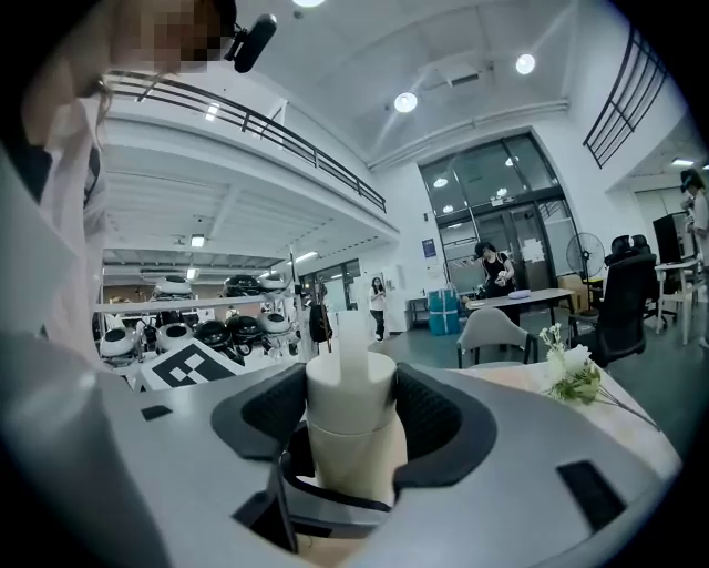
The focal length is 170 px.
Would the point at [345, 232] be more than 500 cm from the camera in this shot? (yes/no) no
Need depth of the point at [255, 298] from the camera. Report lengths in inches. 55.9 in
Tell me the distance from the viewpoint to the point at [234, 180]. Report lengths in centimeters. 139.0 cm
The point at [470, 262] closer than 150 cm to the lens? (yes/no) no
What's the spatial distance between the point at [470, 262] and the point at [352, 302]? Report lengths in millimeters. 3657 mm
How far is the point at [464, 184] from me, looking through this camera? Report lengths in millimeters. 3556 mm
